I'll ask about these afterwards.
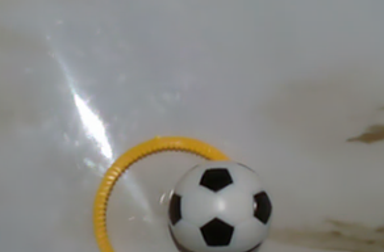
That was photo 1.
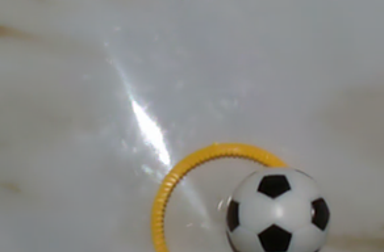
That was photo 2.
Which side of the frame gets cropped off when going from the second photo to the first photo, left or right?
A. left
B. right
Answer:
A. left
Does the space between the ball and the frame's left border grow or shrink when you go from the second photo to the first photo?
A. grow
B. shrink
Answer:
B. shrink
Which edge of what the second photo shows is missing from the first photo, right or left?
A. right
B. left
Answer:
B. left
